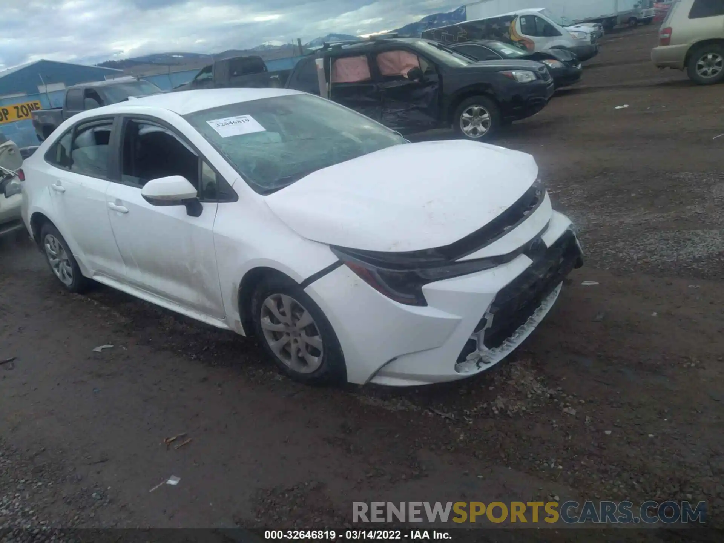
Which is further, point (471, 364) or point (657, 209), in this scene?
point (657, 209)

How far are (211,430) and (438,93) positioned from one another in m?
7.96

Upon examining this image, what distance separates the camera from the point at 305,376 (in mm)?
3553

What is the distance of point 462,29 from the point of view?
19.0m

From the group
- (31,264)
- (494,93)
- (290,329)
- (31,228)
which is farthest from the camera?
(494,93)

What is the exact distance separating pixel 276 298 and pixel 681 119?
8.34m

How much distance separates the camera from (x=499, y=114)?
32.6ft

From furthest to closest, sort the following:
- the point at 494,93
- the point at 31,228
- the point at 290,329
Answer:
the point at 494,93, the point at 31,228, the point at 290,329

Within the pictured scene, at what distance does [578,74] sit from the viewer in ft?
46.5

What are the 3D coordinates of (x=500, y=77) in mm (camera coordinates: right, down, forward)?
(2243, -3141, 9773)

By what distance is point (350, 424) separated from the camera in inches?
130

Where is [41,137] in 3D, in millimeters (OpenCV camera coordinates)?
(-7706, -3225, 14523)

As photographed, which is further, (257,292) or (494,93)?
(494,93)

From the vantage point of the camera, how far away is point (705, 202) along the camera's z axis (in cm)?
563

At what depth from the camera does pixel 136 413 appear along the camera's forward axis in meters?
3.70

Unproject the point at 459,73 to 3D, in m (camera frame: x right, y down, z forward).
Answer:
(1.60, -3.26, 9.92)

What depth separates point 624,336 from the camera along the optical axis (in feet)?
12.3

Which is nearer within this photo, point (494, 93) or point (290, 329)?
point (290, 329)

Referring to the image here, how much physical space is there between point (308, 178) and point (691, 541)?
2.61 metres

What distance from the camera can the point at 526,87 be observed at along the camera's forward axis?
9719 mm

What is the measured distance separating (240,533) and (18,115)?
18237mm

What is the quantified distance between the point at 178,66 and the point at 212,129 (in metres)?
24.0

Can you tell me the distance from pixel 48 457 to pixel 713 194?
596 centimetres
